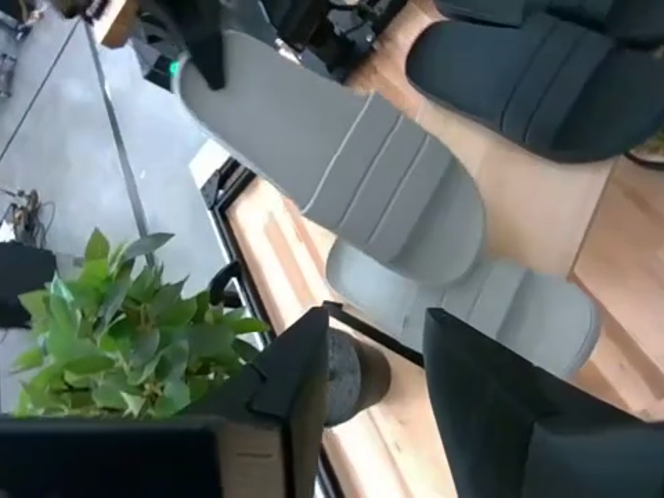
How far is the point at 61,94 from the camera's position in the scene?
14.424 ft

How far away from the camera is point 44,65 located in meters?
4.918

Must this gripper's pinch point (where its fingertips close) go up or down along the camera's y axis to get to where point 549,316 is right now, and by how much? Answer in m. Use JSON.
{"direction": "down", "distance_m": 0.030}

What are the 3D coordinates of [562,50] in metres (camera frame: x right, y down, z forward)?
(0.174, -0.150, 0.333)

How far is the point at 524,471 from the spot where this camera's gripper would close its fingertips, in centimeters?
5.2

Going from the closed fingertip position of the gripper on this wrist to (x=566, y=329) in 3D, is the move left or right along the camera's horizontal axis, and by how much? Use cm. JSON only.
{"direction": "right", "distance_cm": 15.9}

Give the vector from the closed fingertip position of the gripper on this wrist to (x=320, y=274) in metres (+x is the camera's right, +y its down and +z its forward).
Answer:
(-0.031, 0.021, 0.600)

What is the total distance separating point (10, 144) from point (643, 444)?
6285 millimetres

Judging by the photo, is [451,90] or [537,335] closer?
[537,335]

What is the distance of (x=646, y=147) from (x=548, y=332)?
0.221 meters

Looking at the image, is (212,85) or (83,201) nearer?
(212,85)

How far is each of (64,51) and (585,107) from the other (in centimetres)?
551.4

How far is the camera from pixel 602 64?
0.328 meters

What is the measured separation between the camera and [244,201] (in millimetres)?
865

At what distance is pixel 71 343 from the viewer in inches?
11.48

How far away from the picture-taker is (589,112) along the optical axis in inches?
13.09

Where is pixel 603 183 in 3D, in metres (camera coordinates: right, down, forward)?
(0.216, -0.052, 0.347)

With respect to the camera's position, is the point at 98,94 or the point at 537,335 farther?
the point at 98,94

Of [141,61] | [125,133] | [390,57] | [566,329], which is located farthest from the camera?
[125,133]

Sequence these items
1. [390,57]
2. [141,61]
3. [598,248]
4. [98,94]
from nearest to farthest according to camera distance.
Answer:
[598,248], [390,57], [141,61], [98,94]

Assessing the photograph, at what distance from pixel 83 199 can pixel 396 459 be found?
12.003 ft

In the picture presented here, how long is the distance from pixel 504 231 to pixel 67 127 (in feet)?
15.202

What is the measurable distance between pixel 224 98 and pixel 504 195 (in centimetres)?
25.3

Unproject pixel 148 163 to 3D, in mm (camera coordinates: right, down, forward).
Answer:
(-1214, -564, 3001)

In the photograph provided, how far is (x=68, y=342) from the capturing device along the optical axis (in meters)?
0.292

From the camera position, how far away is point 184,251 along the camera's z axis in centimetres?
252.1

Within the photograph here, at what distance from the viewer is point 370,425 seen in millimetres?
601
